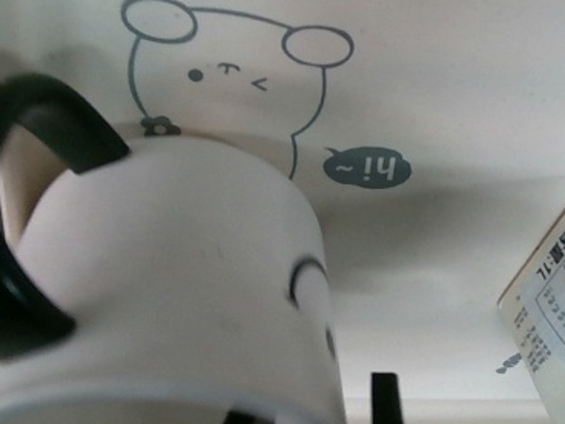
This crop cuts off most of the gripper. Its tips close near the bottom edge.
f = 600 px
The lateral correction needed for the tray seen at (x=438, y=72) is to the right.
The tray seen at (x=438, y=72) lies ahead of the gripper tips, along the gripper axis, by 0.014 m.
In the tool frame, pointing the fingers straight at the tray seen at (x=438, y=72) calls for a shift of 0.033 m to the right and 0.093 m up.
